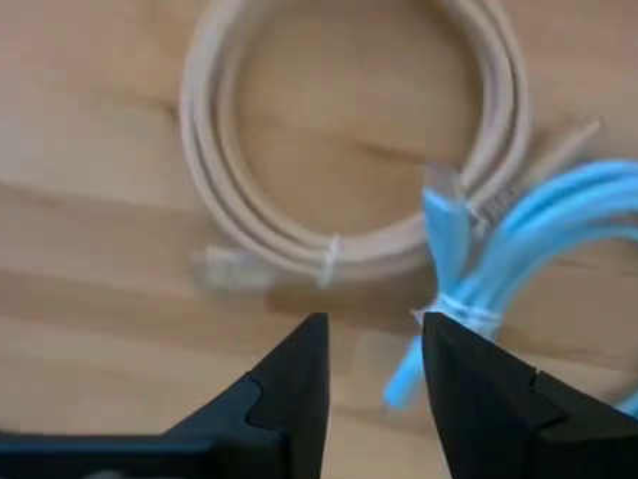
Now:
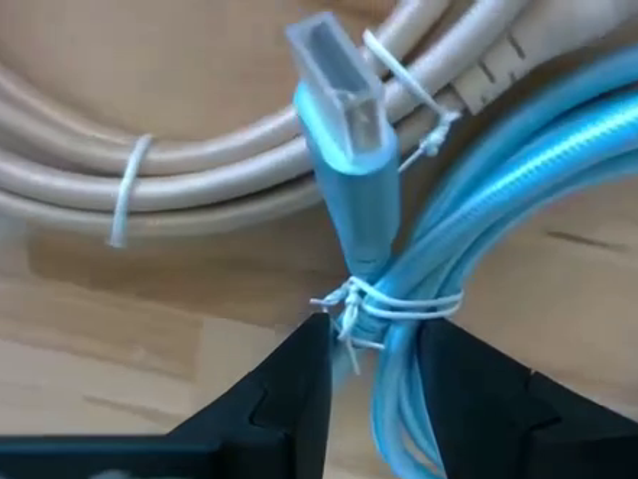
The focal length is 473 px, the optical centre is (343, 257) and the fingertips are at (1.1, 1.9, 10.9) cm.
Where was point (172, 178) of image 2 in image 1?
[353, 248]
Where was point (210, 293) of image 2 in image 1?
[366, 317]
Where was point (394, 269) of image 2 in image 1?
[465, 284]
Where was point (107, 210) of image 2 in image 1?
[319, 266]
